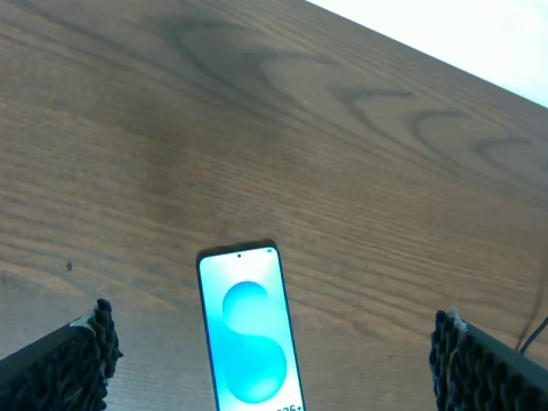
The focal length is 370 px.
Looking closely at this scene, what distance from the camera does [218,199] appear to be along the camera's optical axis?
0.340m

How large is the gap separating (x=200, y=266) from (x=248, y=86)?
0.604 feet

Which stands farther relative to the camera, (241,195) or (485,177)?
(485,177)

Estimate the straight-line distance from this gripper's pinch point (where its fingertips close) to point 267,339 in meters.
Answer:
0.239

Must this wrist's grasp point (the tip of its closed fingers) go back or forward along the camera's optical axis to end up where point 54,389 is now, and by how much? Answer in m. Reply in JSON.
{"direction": "back", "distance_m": 0.023}

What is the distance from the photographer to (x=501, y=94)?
19.98 inches

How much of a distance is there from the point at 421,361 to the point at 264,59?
0.353m

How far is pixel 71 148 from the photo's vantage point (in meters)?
0.304

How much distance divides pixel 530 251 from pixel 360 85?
0.306 metres

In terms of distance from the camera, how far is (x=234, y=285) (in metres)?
0.320

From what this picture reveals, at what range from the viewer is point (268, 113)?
0.374 meters

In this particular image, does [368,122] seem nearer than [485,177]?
Yes

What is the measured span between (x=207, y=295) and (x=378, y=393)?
0.644ft

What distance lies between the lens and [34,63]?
30.7 cm

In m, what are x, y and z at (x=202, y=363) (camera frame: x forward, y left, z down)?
(0.308, 0.059, 0.132)

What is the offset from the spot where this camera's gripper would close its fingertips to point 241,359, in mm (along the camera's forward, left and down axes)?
(216, 27, 95)

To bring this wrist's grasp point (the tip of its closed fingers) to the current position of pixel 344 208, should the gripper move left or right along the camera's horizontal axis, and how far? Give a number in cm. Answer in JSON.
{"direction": "right", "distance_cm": 7.3}

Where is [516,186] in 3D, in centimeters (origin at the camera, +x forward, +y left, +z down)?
(48.1, -32.0, -2.5)

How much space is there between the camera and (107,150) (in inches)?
12.37

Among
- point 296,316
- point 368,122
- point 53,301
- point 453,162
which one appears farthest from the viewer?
point 453,162

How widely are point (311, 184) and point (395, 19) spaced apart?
0.226 metres

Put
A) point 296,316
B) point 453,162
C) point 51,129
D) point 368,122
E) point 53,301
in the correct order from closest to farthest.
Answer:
point 53,301
point 51,129
point 296,316
point 368,122
point 453,162

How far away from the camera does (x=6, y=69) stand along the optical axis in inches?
11.77

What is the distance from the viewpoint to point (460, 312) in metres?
0.411

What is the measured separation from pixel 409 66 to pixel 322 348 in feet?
1.137

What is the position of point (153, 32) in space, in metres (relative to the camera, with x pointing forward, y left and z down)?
(0.348, 0.113, -0.163)

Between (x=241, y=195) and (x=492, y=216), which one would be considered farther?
(x=492, y=216)
